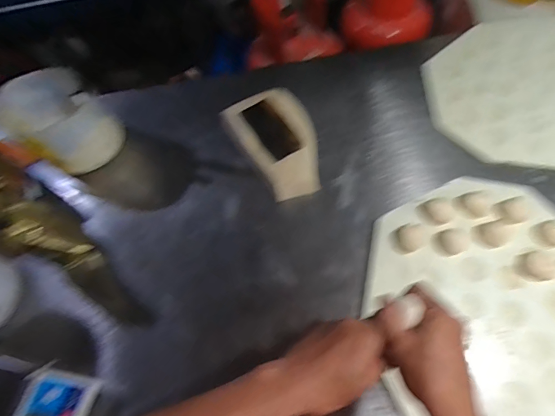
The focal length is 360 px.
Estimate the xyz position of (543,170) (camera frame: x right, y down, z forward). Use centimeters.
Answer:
(53.1, -7.6, 65.7)

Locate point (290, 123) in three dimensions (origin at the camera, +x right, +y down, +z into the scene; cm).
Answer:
(3.0, -17.3, 74.0)

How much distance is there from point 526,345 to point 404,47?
2.584ft

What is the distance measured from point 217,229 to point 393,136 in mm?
414

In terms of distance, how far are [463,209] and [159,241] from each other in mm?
578

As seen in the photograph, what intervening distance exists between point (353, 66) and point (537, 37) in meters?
0.445

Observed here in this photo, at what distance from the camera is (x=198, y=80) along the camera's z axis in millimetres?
889

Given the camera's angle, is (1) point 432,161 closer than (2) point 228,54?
Yes

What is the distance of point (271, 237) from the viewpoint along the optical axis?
27.09 inches

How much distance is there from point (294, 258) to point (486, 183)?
0.385 m

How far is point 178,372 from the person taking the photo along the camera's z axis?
1.984 ft

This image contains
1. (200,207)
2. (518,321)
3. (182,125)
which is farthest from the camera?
(182,125)

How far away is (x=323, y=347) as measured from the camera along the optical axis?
36.6 centimetres

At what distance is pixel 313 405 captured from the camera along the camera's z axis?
1.122 feet

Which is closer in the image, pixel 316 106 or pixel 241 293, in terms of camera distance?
pixel 241 293

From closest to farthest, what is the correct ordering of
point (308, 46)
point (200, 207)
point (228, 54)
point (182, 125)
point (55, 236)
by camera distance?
point (55, 236) → point (200, 207) → point (182, 125) → point (308, 46) → point (228, 54)

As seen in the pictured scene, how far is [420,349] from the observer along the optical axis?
328mm

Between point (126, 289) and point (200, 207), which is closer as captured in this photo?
point (126, 289)

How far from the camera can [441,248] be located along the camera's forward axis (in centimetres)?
59.5

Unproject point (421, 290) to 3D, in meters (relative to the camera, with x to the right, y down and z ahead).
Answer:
(0.156, 0.090, 0.372)

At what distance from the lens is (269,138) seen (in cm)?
72.0

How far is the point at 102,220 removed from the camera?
76.8 centimetres

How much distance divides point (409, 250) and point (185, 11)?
126.7 centimetres
